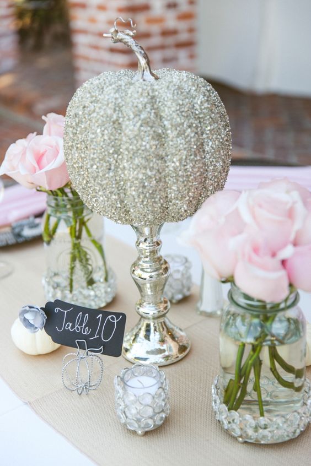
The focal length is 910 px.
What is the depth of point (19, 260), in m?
1.45
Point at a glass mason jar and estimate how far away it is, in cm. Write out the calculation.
Position in the image: (75, 253)
Edges: (64, 190), (87, 306)
Apparent span = √((87 - 64)² + (306 - 190)²) = 118 px
Actual span ≈ 16.5 cm
Distance = focal length × actual span / apparent span = 910 × 16.5 / 118 = 127.2 cm
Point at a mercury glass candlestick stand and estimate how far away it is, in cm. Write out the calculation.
Position in the image: (153, 307)
Edges: (146, 227), (157, 365)
Apparent span = √((157 - 146)² + (365 - 227)²) = 138 px
Actual span ≈ 17.6 cm
Distance = focal length × actual span / apparent span = 910 × 17.6 / 138 = 116.1 cm
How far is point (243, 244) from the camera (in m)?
0.92
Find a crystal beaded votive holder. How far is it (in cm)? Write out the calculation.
Position in the image: (141, 397)
Edges: (139, 364), (143, 434)
Apparent span = √((143 - 139)² + (434 - 364)²) = 70 px
Actual span ≈ 7.9 cm
Distance = focal length × actual span / apparent span = 910 × 7.9 / 70 = 102.7 cm
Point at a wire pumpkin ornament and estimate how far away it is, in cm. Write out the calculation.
Position in the image: (82, 369)
Edges: (78, 394), (85, 340)
Apparent span = √((85 - 78)² + (394 - 340)²) = 54 px
Actual span ≈ 6.7 cm
Distance = focal length × actual span / apparent span = 910 × 6.7 / 54 = 112.9 cm
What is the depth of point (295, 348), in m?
0.98
